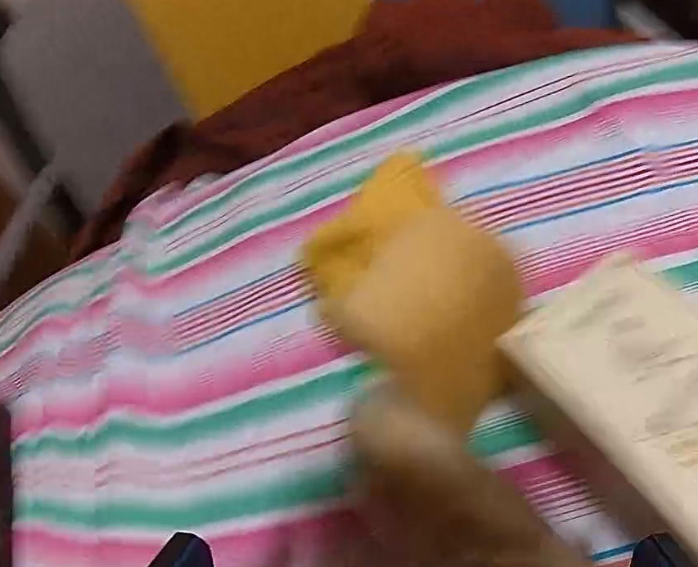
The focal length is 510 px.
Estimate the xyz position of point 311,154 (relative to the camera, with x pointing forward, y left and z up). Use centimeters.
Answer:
(34.6, 2.8, 9.1)

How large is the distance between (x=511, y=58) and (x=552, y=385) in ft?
0.875

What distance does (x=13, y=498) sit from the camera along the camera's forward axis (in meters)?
0.276

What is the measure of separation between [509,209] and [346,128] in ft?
0.510

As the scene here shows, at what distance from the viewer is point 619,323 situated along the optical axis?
125mm

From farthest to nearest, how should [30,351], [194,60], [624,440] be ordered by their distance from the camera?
[194,60] > [30,351] > [624,440]

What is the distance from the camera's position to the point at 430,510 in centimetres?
11.9

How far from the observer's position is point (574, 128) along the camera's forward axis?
25.2 centimetres

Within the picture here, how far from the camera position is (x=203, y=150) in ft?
2.041

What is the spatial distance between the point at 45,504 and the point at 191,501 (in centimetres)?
12.0

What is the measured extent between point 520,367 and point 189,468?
16.8 centimetres

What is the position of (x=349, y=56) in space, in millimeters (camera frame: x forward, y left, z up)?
(653, 8, 319)

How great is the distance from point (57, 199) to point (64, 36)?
418 millimetres

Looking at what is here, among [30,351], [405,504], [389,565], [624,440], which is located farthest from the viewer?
[30,351]

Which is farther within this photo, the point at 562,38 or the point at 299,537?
the point at 562,38

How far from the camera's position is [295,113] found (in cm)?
70.8

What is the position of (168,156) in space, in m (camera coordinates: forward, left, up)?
(0.635, 0.243, 0.177)

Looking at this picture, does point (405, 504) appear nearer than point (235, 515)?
Yes

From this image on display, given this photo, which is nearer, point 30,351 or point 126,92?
point 30,351

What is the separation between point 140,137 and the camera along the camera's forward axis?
926 millimetres

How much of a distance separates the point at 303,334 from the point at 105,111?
89.1 cm

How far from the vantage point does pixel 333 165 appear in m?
0.324

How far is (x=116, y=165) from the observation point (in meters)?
0.976
